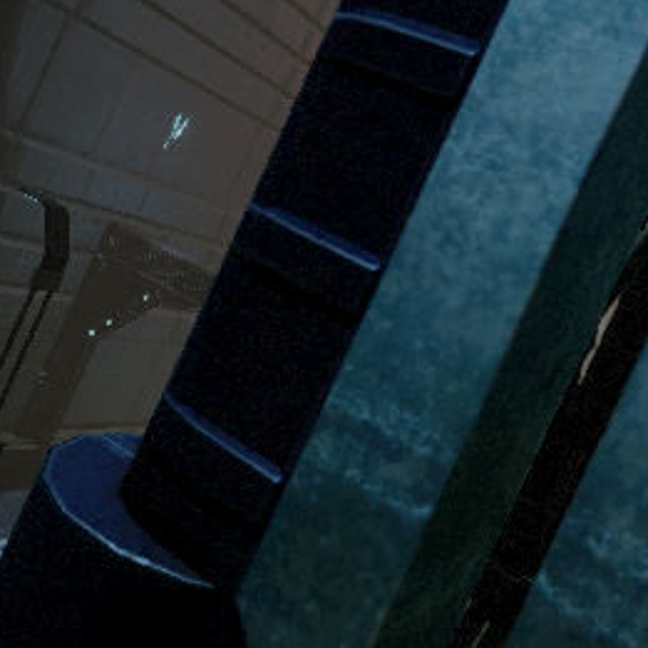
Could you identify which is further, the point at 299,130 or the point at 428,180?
the point at 299,130

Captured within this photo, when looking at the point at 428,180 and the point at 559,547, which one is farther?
the point at 428,180

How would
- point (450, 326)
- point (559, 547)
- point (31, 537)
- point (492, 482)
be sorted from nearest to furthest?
point (559, 547), point (450, 326), point (492, 482), point (31, 537)

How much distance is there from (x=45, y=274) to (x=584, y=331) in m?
10.7

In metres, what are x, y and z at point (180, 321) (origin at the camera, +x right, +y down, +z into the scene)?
(-3.38, -0.09, 21.05)

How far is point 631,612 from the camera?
678 millimetres

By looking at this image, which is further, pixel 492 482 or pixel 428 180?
pixel 492 482

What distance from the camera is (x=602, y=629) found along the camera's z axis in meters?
0.69

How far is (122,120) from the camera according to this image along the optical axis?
17083mm

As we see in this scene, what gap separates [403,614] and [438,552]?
0.23ft

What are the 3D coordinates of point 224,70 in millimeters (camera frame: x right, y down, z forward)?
(-2047, -5660, 18256)

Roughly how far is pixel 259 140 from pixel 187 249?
3.30 m

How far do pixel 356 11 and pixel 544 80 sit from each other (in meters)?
0.26

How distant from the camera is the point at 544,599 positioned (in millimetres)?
713

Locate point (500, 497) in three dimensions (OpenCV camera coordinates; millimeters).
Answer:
(227, 219, 987)

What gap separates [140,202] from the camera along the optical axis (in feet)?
59.5

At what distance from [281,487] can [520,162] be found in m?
0.42

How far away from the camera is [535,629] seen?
716 millimetres

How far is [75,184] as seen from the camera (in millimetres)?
16666

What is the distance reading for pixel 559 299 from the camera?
0.82 m

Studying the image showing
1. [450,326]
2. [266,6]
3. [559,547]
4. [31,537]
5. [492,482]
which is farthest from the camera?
[266,6]

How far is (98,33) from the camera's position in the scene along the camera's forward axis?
15742 millimetres

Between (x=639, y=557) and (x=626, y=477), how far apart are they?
7 centimetres
